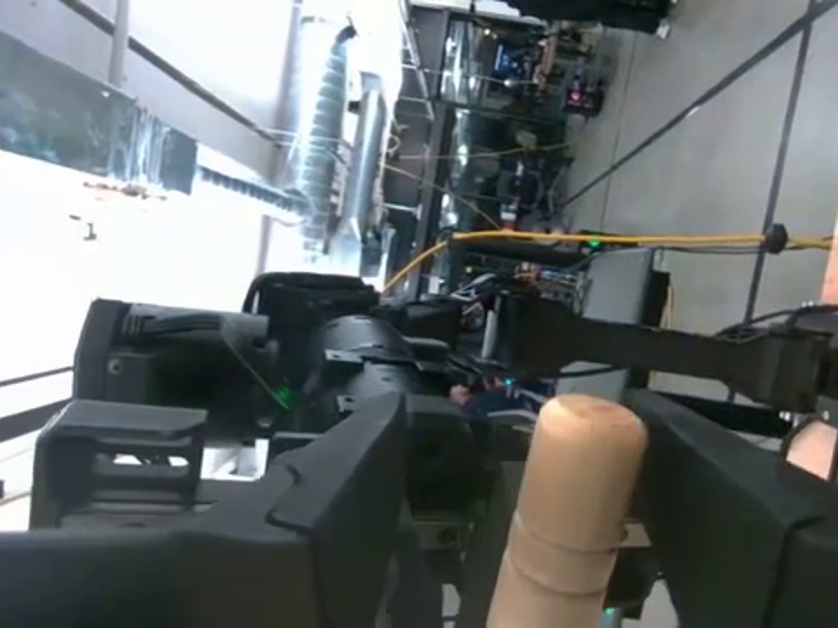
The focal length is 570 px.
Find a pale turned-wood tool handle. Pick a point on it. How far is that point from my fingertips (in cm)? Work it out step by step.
Where the fingertips would meet: at (519, 414), depth ≈ 10.9 cm
Pale turned-wood tool handle: at (592, 435), depth ≈ 8.5 cm
Forward = object depth - fingertip depth = 8.5 - 10.9 = -2.4 cm
Right of the fingertips ≈ 0.9 cm
Down from the fingertips ≈ -0.1 cm
Straight-line distance = sqrt(forward^2 + right^2 + down^2) = sqrt((-2.4)^2 + 0.9^2 + (-0.1)^2) = 2.6 cm
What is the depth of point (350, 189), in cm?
541.8
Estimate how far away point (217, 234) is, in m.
3.821
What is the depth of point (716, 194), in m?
3.203
